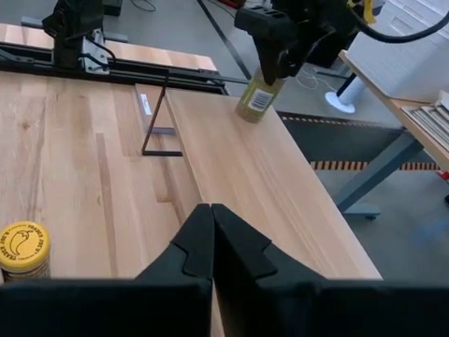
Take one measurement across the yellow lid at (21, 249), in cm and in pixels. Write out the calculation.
Actual size ≈ 5.0 cm
Opposite edges: (21, 221), (21, 271)
Apparent size = 271 - 221 = 50 px
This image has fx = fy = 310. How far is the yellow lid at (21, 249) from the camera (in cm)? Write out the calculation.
Distance from the camera = focal length * actual size / apparent size = 310 * 5.0 / 50 = 31.0 cm
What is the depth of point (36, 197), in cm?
45.0
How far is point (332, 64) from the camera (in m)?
3.429
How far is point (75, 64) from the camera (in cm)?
64.2
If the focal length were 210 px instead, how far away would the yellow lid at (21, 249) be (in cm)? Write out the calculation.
Distance from the camera = focal length * actual size / apparent size = 210 * 5.0 / 50 = 21.0 cm
